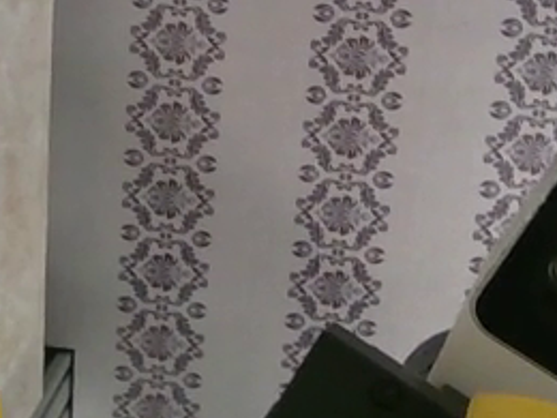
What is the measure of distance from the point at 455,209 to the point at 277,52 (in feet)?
0.58

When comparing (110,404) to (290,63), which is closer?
(290,63)

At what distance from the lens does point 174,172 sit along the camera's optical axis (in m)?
0.64

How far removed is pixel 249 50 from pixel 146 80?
80 mm

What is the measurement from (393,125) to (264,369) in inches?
8.58

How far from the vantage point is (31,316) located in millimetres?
554

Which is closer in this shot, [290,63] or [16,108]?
[16,108]

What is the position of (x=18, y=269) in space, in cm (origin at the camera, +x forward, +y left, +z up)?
(51.0, 15.9, -3.6)

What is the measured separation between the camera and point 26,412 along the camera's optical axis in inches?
22.32

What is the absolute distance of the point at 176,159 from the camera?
63.4 centimetres

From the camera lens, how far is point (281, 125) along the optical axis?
62.4 centimetres

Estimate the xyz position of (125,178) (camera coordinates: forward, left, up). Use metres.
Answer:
(0.640, 0.117, 0.024)

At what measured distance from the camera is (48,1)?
1.670 feet

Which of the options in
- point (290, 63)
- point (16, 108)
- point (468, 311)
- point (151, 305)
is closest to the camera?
point (468, 311)

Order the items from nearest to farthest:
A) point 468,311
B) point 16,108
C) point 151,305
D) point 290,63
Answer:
point 468,311, point 16,108, point 290,63, point 151,305

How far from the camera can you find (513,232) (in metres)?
0.15

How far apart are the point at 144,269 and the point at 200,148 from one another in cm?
10.6

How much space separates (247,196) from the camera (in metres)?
0.64

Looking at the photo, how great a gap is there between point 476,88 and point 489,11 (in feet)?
0.18

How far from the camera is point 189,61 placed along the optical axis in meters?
0.61

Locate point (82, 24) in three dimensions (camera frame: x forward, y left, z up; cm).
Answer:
(60.7, 14.5, 13.6)

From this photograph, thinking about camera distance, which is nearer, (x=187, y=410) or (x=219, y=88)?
(x=219, y=88)

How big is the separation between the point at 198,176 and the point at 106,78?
0.10 metres
